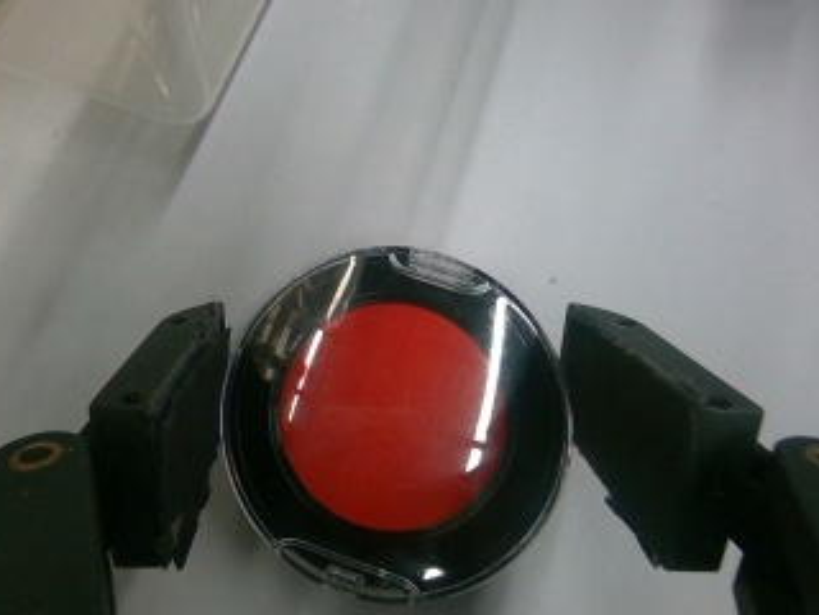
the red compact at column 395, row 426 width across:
5.3 centimetres
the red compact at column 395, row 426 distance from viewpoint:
8.6 centimetres
